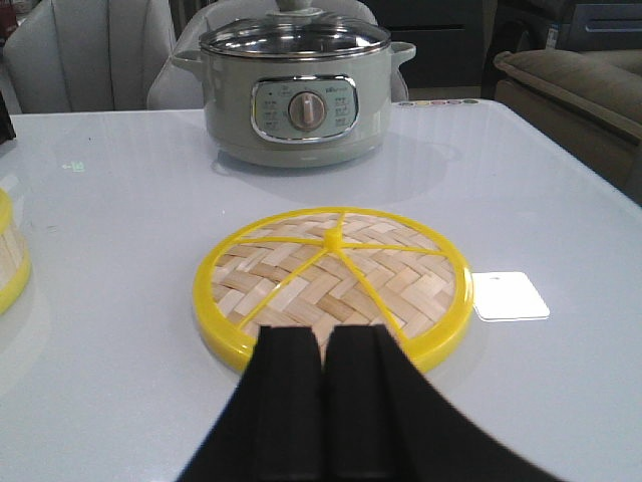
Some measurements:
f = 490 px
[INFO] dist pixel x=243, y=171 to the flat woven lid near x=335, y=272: 0.30 meters
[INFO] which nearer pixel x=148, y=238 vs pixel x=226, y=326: pixel x=226, y=326
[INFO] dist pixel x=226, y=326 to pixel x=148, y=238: 0.19 meters
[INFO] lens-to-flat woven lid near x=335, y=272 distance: 0.37 meters
